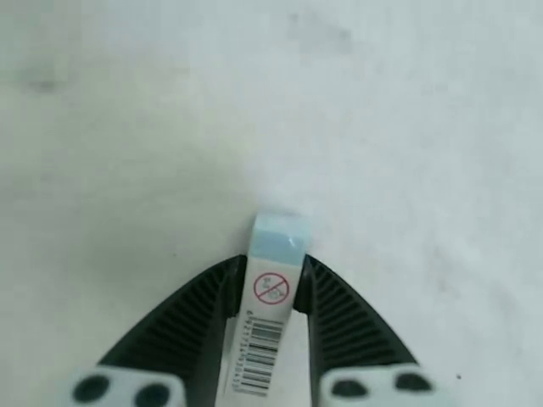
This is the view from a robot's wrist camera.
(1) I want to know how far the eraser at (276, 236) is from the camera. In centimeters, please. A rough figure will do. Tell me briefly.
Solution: The z-distance from the camera to the eraser at (276, 236) is 12 centimeters.
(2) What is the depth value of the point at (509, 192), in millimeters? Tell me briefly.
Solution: In camera coordinates, the point at (509, 192) has a depth of 134 millimeters.
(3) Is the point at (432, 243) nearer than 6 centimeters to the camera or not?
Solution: No
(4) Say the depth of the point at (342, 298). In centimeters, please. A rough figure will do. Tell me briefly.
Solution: The point at (342, 298) appears at a camera distance of 11 centimeters.
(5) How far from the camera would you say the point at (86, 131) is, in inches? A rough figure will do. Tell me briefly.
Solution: The distance between the lens and the point at (86, 131) is 5 inches.
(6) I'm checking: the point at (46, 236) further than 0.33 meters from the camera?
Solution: No
